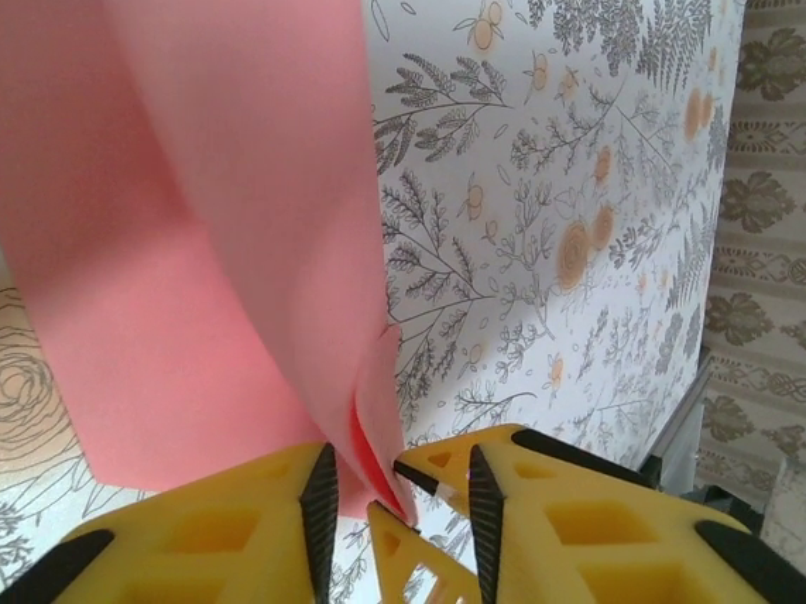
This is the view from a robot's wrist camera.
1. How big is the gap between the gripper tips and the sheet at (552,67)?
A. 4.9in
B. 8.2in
B
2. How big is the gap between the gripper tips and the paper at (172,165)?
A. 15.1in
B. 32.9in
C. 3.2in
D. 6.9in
C
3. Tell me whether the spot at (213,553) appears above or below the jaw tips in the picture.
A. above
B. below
B
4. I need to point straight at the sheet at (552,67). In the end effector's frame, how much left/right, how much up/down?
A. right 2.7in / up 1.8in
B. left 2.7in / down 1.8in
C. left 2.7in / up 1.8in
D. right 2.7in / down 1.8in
A
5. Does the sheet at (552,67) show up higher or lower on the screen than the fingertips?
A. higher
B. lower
A
